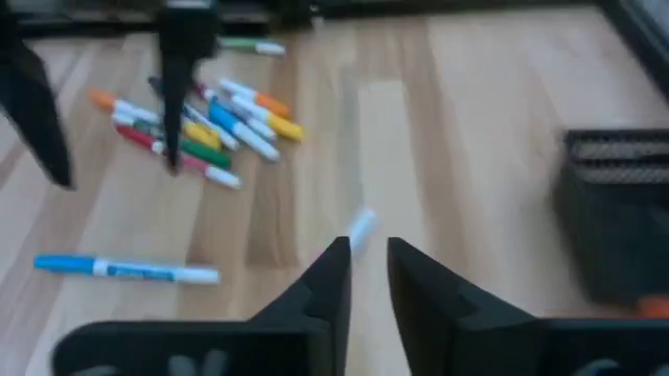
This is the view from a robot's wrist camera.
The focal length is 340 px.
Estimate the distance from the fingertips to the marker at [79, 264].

22.5 cm.

